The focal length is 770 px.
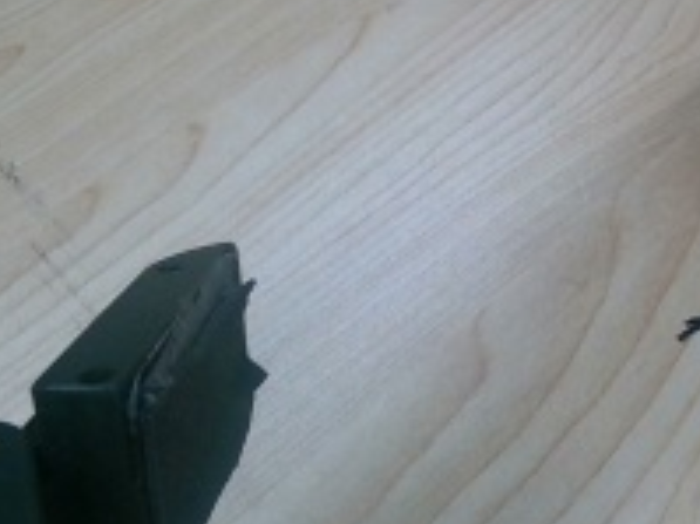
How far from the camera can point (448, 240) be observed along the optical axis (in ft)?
0.668

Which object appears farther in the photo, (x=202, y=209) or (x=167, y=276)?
(x=202, y=209)

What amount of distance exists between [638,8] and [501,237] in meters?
0.102

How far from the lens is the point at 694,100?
226 mm

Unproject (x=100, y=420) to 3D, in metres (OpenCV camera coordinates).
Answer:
(-0.023, 0.015, 0.074)

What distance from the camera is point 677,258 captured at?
0.653 ft

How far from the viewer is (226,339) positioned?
0.319ft

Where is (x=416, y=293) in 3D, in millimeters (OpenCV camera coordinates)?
(18, 8, 196)

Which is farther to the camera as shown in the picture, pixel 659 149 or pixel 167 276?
pixel 659 149

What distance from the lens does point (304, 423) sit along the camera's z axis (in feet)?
0.592

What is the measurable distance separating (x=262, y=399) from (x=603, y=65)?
0.145 meters

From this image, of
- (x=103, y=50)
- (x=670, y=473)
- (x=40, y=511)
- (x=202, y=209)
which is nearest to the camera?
(x=40, y=511)

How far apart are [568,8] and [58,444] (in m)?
0.220

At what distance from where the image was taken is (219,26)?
9.61 inches

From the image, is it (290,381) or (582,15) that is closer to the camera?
(290,381)

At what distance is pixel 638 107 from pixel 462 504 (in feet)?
0.431

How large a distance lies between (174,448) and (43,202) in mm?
150

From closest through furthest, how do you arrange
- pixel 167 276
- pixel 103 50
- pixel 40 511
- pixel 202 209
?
pixel 40 511
pixel 167 276
pixel 202 209
pixel 103 50

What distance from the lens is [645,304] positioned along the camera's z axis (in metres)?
0.193

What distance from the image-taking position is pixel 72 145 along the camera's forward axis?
22.2 cm

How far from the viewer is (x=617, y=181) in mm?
212

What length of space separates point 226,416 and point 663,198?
0.157 meters

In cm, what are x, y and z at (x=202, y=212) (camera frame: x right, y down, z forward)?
(-3.9, -1.3, 21.1)
